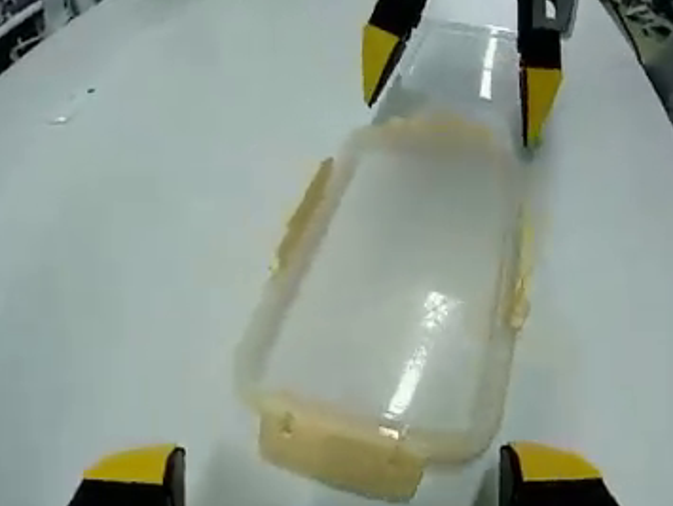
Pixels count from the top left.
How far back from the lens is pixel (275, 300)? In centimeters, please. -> ~18.6cm
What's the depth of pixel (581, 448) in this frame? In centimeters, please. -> ~12.5cm
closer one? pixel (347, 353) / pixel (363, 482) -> Pixel (363, 482)
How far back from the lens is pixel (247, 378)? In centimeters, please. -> ~16.5cm
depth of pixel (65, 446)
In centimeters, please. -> ~15.0cm
